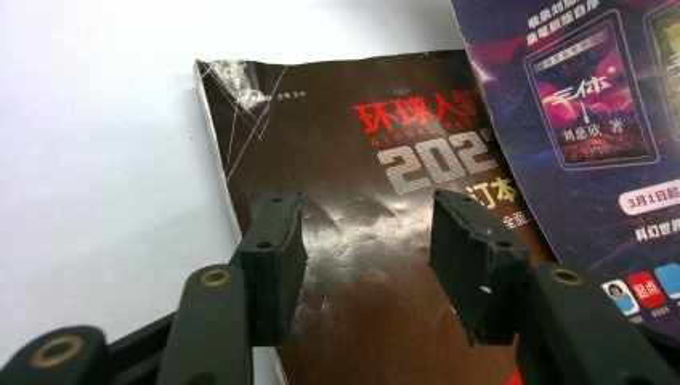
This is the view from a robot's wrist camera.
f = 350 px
How far is the dark magazine at <353, 199> from where the picture was taken? Spell it out.
fifteen centimetres
How far is the point at <435, 77> from where the picture was taken? Spell it out.
twenty centimetres
How far is the point at <122, 36> from where the picture was taken? Spell it out.
seventeen centimetres
How far is the point at <392, 164> from where the picture was taken? Spell it out.
sixteen centimetres
How far is the point at <339, 141> from where the picture was taken? Spell it out.
sixteen centimetres
How far is the point at <45, 198> from where the picture was taken? Spell it out.
twelve centimetres
